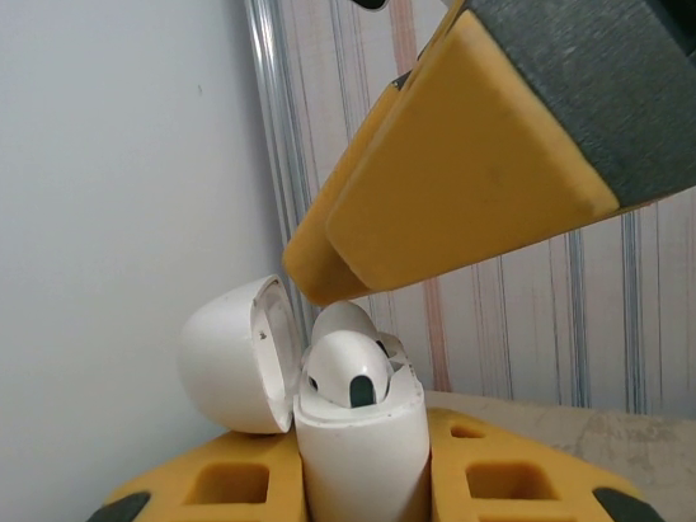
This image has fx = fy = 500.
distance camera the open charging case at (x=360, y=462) 2.6 inches
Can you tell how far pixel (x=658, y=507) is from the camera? 19.1 inches
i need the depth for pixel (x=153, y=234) 29.2 inches
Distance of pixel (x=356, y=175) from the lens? 3.1 inches
